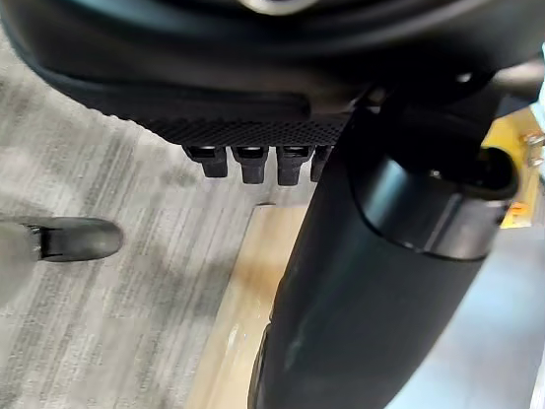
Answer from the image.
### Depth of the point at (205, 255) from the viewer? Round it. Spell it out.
fifty-eight centimetres

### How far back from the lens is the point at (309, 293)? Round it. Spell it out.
eight centimetres

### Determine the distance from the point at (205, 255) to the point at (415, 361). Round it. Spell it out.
fifty-two centimetres

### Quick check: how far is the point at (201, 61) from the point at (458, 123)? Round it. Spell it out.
five centimetres

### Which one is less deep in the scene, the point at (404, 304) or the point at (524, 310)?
the point at (404, 304)

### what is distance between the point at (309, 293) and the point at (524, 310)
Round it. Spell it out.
thirty-three centimetres

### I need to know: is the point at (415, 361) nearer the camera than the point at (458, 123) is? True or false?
false

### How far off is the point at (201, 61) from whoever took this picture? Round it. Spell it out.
five centimetres

